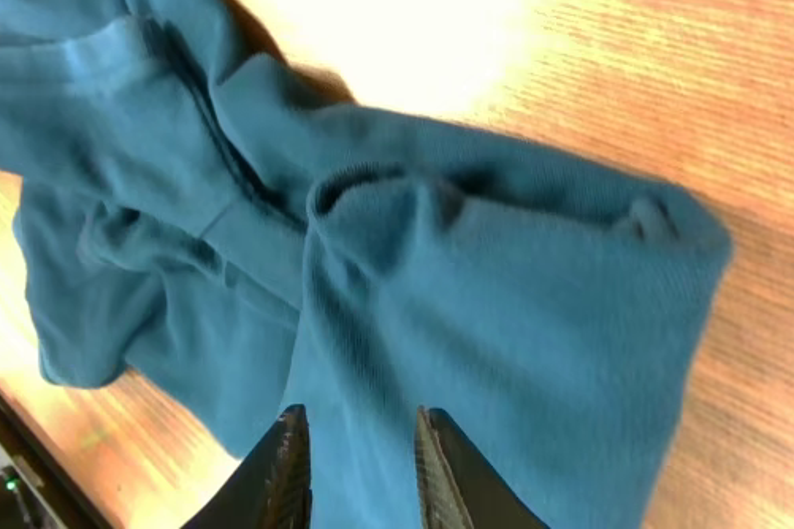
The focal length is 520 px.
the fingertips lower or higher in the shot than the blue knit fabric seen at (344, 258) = lower
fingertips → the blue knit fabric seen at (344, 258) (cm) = 9.5
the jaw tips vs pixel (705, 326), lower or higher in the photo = lower
